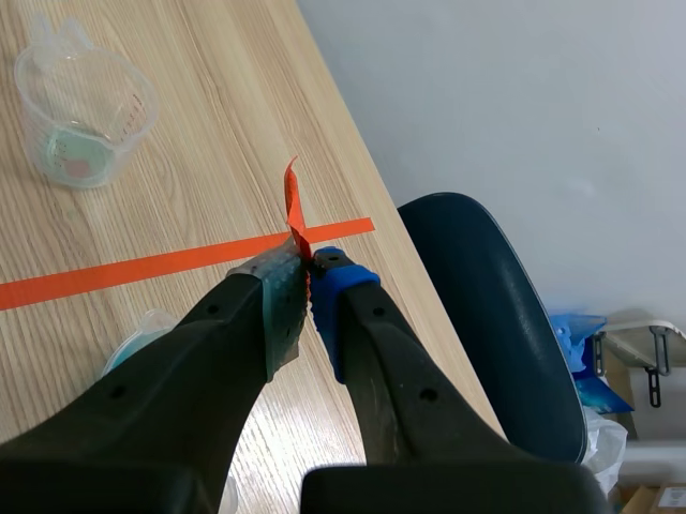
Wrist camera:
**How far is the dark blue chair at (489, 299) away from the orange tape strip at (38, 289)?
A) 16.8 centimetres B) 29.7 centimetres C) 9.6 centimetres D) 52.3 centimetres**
D

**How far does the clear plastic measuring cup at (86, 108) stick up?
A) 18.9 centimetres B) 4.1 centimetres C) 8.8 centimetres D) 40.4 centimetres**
C

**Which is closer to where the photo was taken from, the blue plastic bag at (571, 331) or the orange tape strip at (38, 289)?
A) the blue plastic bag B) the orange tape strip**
B

